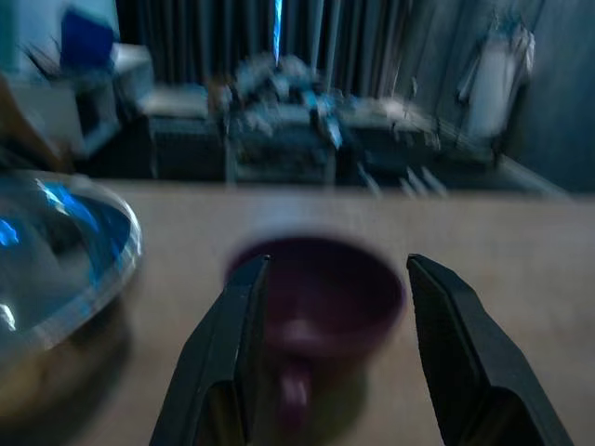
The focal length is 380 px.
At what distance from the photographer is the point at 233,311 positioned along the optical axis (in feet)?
0.248

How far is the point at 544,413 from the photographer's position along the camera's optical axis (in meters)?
0.060

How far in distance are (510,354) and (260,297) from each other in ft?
0.163

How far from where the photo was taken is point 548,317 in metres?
0.283

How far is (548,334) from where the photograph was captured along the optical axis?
0.266 metres

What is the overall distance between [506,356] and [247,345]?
0.047 metres

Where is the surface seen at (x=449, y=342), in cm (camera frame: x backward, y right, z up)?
(-7.8, 3.2, -2.6)

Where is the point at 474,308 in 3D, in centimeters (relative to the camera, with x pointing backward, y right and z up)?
(-7.4, 3.5, -1.8)

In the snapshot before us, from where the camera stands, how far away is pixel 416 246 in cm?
35.7

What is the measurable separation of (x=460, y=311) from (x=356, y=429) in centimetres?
14.1

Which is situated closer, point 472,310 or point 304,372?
point 472,310

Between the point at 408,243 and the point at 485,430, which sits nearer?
the point at 485,430

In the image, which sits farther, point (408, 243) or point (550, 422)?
point (408, 243)

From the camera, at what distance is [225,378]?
63 millimetres

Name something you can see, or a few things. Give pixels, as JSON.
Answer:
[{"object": "cup", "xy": [320, 296]}]

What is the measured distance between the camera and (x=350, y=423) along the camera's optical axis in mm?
186

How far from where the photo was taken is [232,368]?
6.4 centimetres
